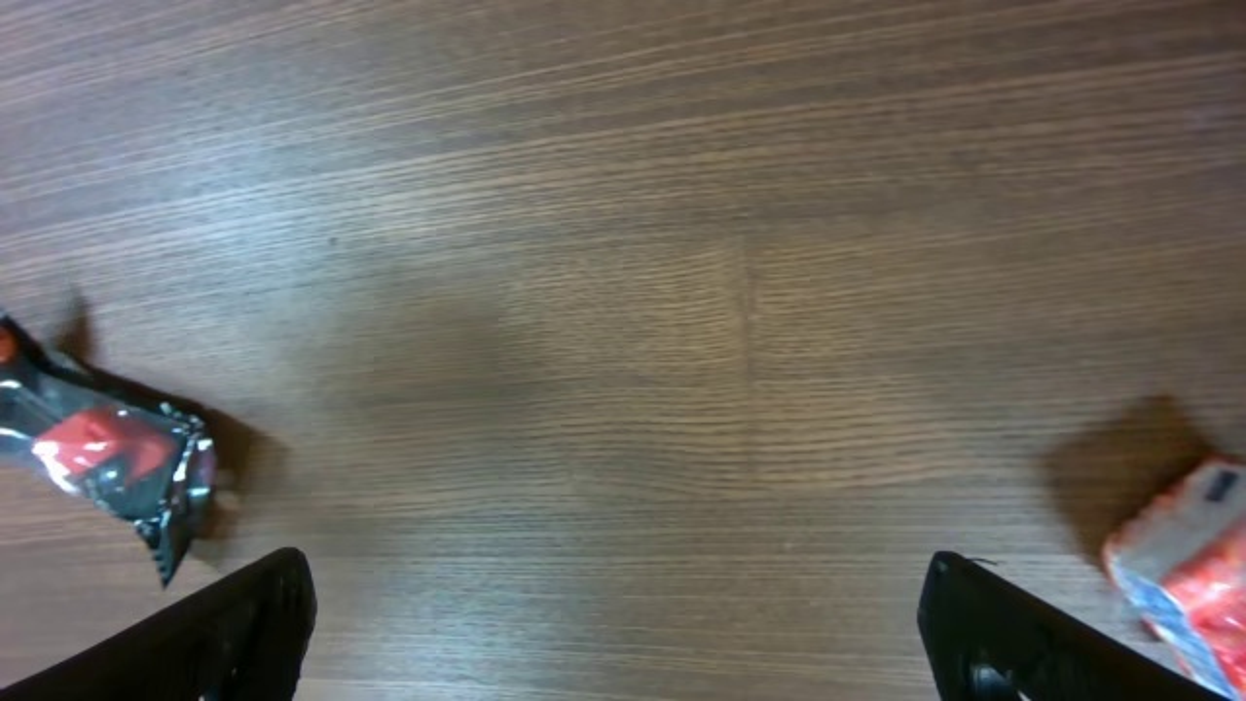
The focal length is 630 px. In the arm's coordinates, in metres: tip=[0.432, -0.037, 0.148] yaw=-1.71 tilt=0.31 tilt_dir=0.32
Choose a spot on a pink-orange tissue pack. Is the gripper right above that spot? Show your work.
Pink-orange tissue pack: pixel (1174, 553)
Spot straight below the gripper: (675, 378)
Error right in the image ≈ 0.162 m
Error up in the image ≈ -0.046 m
Image right, in the arm's axes = (cos(yaw), sin(yaw)) = (cos(-1.71), sin(-1.71)) = (-0.139, -0.990)
Image up, in the arm's axes = (-sin(yaw), cos(yaw)) = (0.990, -0.139)
Move = error right * image right + error up * image up = 0.162 * (-0.139, -0.990) + (-0.046) * (0.990, -0.139) = (-0.068, -0.154) m
Goal = tip + move = (0.432, -0.037) + (-0.068, -0.154) = (0.364, -0.191) m
Length of the move = sqrt((-0.068)^2 + (-0.154)^2) = 0.168 m
Lined up (within 0.02 m)? 0.168 >= 0.02, so no
